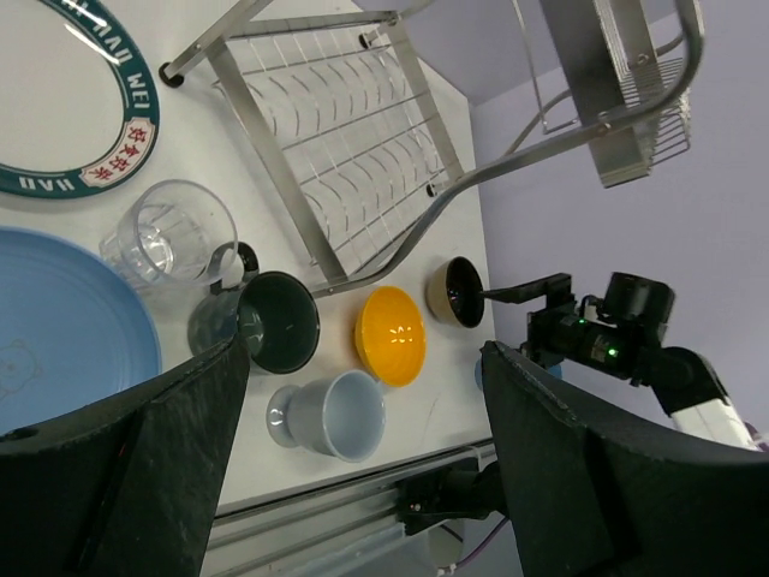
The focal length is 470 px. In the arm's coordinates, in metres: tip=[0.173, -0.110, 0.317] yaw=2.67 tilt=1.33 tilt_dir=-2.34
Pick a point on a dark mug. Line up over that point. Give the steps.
Dark mug: at (268, 309)
Going straight down, the gripper lands at: (44, 394)
Error right in the picture ≈ 0.166 m
Error up in the picture ≈ 0.096 m
Picture right, in the arm's axes = (cos(yaw), sin(yaw)) = (cos(2.67), sin(2.67)) = (-0.891, 0.454)
Picture up, in the arm's axes = (-sin(yaw), cos(yaw)) = (-0.454, -0.891)
Move = error right · picture right + error up · picture up = 0.166 · (-0.891, 0.454) + 0.096 · (-0.454, -0.891) = (-0.191, -0.010) m
Goal = tip + move = (0.173, -0.110) + (-0.191, -0.010) = (-0.018, -0.120) m
Length of the move = √((-0.191)² + (-0.010)²) = 0.191 m
Already lined up (within 0.02 m)? 0.191 ≥ 0.02, so no
